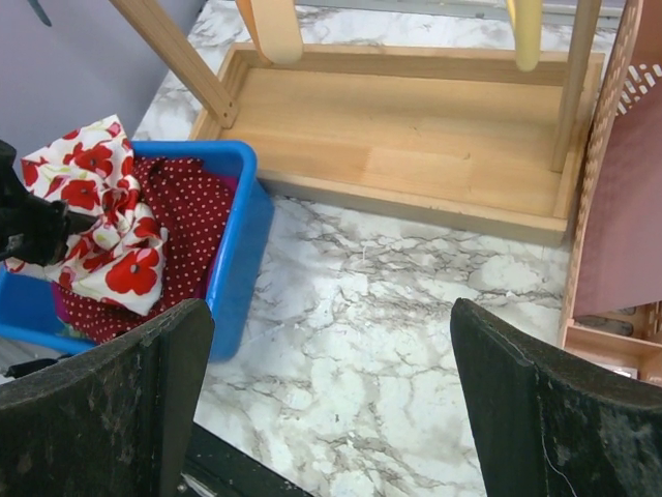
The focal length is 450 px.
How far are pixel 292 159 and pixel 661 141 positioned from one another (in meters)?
0.476

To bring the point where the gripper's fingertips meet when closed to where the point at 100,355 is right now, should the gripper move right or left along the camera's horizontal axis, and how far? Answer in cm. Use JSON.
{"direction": "left", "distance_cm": 4.9}

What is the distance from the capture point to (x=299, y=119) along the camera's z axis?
0.723m

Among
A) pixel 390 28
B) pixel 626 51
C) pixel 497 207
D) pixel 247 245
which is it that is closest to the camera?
pixel 626 51

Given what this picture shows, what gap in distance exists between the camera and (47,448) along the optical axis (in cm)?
7.0

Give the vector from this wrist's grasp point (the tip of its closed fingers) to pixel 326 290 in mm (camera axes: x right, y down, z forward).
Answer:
(-5, 38, 467)

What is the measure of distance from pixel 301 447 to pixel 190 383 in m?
0.478

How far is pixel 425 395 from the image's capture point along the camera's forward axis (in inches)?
20.76

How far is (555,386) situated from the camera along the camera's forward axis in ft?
0.245

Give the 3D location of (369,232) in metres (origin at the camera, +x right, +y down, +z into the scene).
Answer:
(0.054, -0.022, 0.621)

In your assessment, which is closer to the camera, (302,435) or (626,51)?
(626,51)

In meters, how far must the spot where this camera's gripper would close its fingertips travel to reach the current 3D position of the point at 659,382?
0.389

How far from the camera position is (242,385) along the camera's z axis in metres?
0.616

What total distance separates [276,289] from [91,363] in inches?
21.85

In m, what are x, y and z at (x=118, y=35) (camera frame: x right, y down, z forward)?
(-0.390, -0.390, 0.831)

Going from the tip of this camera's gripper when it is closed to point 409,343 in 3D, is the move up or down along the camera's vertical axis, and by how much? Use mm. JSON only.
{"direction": "down", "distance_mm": 98}

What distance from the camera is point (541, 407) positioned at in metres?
0.079

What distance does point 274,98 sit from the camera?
0.757 meters

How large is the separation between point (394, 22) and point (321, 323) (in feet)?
1.640

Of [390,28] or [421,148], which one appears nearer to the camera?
[421,148]

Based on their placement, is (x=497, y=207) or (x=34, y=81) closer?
(x=497, y=207)

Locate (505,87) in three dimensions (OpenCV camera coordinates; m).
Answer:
(0.241, -0.222, 0.611)

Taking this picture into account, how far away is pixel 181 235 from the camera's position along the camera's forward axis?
1.885 ft

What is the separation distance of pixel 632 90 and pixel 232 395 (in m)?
0.600

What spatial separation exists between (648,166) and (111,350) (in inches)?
18.42

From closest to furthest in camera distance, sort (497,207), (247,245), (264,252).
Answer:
(497,207) < (247,245) < (264,252)

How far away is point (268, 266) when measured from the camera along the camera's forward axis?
26.04 inches
